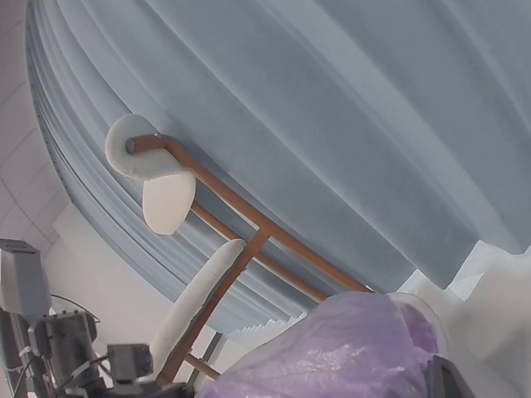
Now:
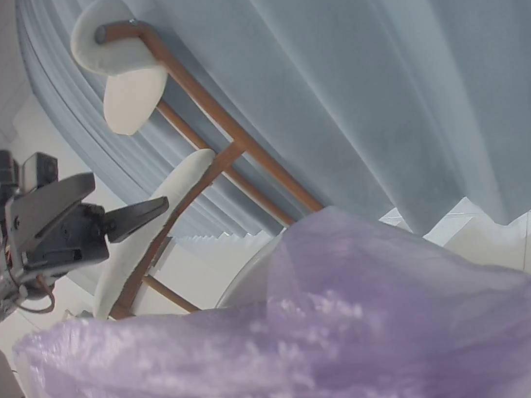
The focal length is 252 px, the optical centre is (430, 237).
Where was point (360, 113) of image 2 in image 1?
[358, 183]
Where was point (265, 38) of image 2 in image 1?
[271, 138]
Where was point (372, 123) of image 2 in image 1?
[371, 190]
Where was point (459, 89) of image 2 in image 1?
[431, 139]
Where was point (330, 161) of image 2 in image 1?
[348, 233]
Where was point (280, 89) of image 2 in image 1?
[292, 179]
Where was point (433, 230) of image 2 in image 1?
[455, 279]
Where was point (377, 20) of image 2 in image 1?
[354, 102]
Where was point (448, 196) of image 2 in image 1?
[461, 242]
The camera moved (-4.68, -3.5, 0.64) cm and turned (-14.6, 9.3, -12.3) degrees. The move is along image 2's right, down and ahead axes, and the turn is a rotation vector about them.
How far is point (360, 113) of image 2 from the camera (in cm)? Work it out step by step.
Match in image 1: (358, 183)
Lens distortion: too large to triangulate
Depth by eye ≈ 35.5 cm
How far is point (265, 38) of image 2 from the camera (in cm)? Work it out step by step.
Match in image 1: (271, 138)
Lens distortion: too large to triangulate
Depth by eye ≈ 32.3 cm
